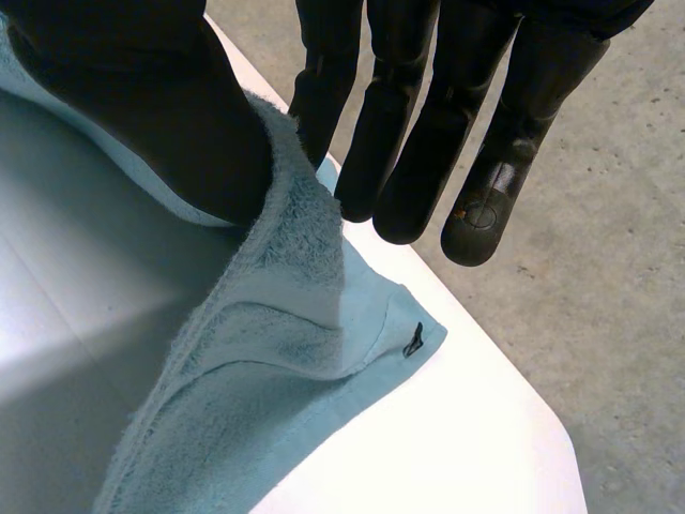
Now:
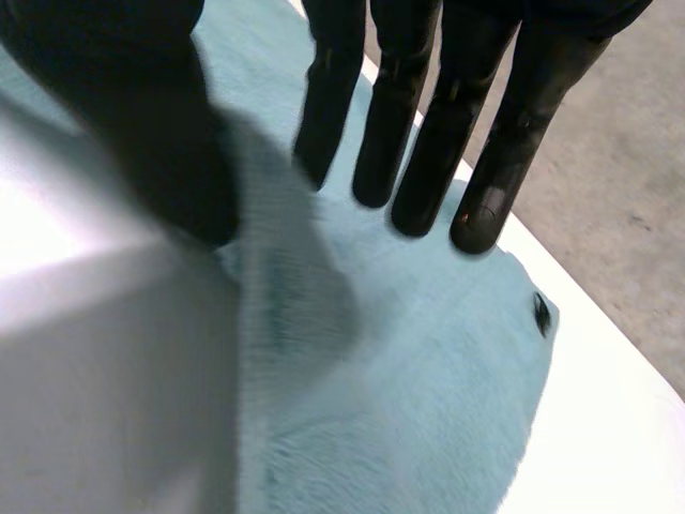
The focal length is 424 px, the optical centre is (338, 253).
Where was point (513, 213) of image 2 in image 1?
[423, 260]
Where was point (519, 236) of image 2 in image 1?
[427, 282]
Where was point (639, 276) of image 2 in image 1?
[527, 318]
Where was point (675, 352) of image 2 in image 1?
[556, 383]
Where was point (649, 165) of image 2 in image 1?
[531, 224]
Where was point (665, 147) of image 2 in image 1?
[542, 209]
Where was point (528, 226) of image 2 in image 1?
[436, 272]
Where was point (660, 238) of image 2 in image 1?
[542, 285]
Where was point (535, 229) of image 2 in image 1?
[442, 275]
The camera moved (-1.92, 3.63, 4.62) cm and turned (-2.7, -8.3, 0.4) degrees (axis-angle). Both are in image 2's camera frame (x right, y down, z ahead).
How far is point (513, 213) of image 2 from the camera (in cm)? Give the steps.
In image 1: (423, 260)
Lens distortion: small
Corrected for the turn = (423, 260) rotated by (2.7, 8.3, -0.4) degrees = (489, 239)
Parallax in y = 239 − 213 = 26 px
Pixels from centre = 239 − 253 = -14 px
Depth = (focal length × move down − pixels from centre × move ahead) / parallax = (424 × 3.63 − (-14) × 4.62) / 26 = (1539.12 − (-64.68)) / 26 = 1603.8 / 26 = 61.7 cm
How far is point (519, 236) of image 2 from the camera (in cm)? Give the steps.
In image 1: (427, 282)
Lens distortion: small
Corrected for the turn = (427, 282) rotated by (2.7, 8.3, -0.4) degrees = (494, 262)
Parallax in y = 262 − 236 = 26 px
Pixels from centre = 262 − 253 = 9 px
Depth = (focal length × move down − pixels from centre × move ahead) / parallax = (424 × 3.63 − 9 × 4.62) / 26 = (1539.12 − 41.58) / 26 = 1497.54 / 26 = 57.6 cm
